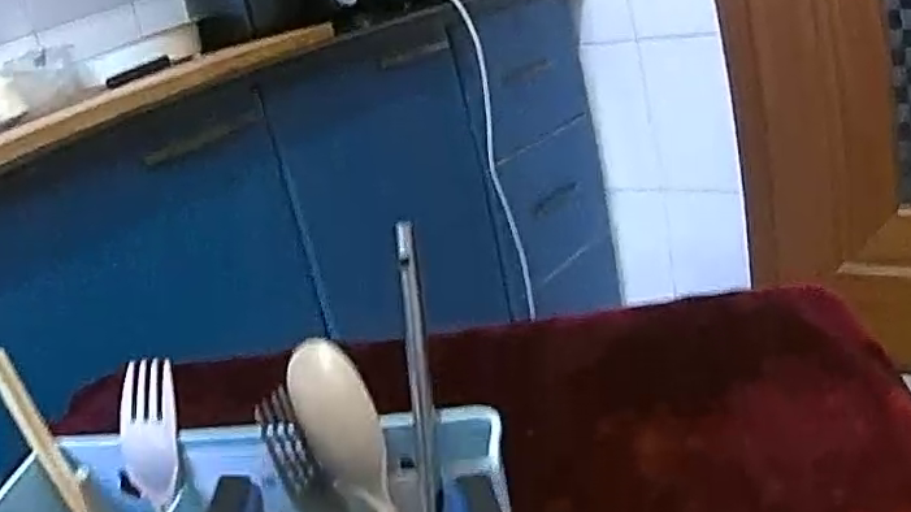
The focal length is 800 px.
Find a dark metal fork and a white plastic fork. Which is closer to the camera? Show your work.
Dark metal fork: at (300, 467), depth ~ 27.4 cm
White plastic fork: at (148, 437), depth ~ 30.2 cm
Depths: 27.4 < 30.2
Closer: dark metal fork
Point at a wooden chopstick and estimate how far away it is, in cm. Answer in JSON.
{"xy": [42, 437], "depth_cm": 31.6}
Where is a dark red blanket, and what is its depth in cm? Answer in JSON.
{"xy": [737, 437], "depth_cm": 36.4}
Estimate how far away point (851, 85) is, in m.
1.088
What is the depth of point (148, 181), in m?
0.823
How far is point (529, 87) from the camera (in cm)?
131.0
